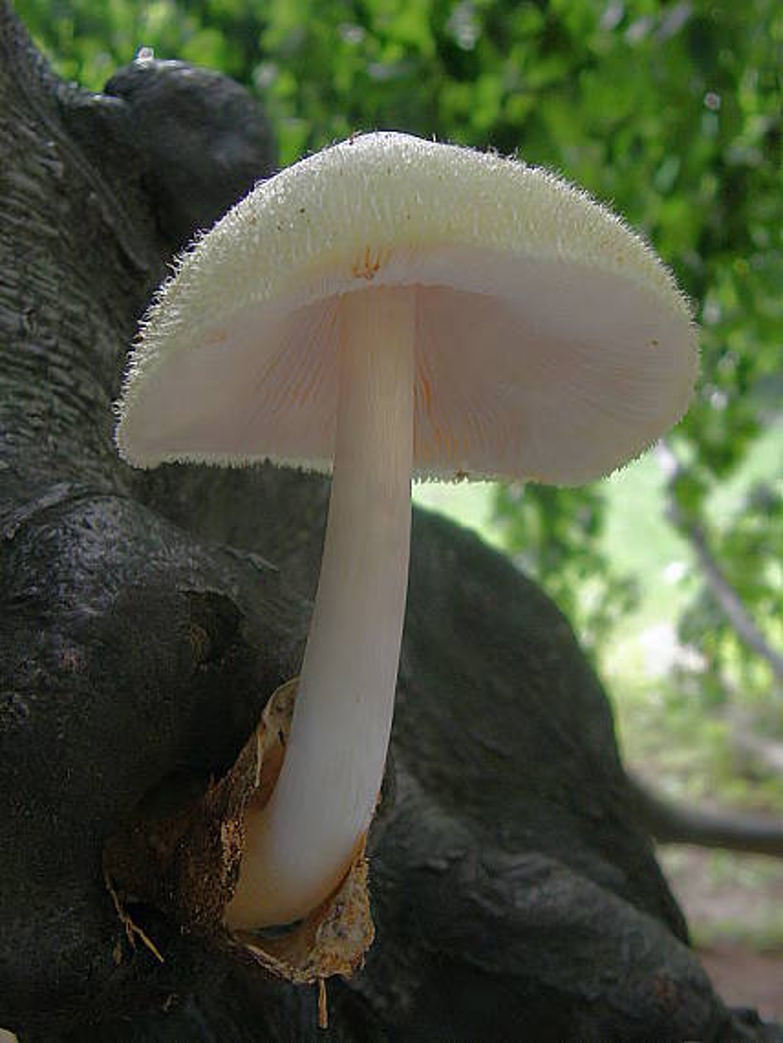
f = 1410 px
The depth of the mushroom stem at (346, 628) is 30 centimetres.
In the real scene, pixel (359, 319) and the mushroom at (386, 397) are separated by 2 centimetres, point to point.
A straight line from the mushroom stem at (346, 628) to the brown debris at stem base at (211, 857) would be 6 centimetres long.
